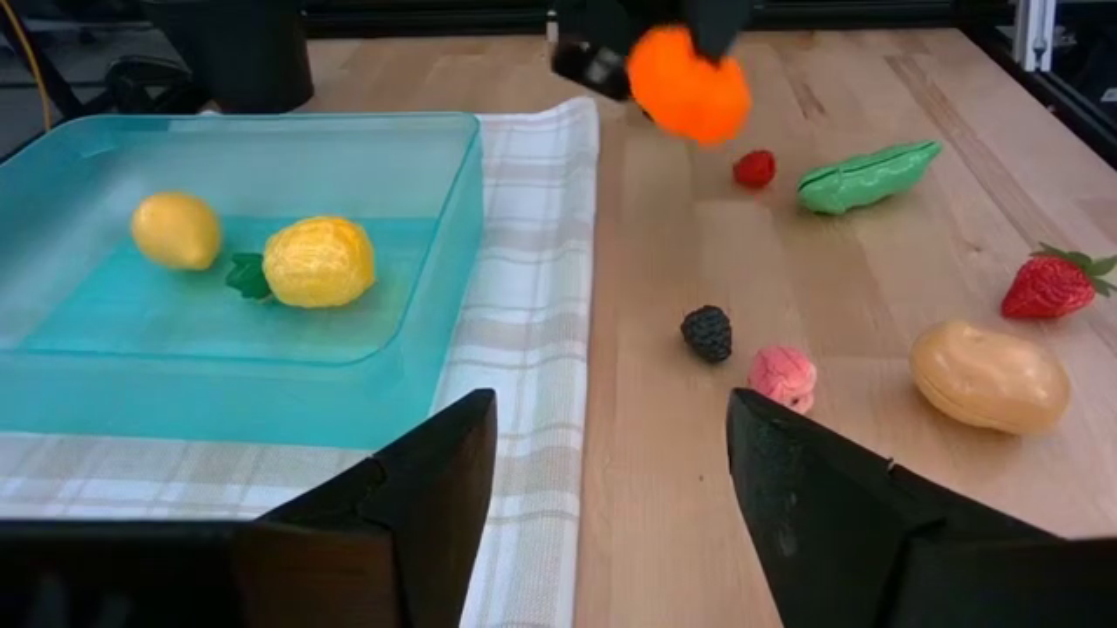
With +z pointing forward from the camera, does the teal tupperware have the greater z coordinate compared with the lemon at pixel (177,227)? no
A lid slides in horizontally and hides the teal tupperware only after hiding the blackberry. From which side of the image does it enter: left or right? right
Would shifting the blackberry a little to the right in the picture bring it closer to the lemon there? no
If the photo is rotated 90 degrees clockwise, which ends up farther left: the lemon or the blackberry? the blackberry
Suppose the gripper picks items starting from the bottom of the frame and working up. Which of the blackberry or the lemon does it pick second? the lemon
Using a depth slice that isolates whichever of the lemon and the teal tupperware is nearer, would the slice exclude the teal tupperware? no
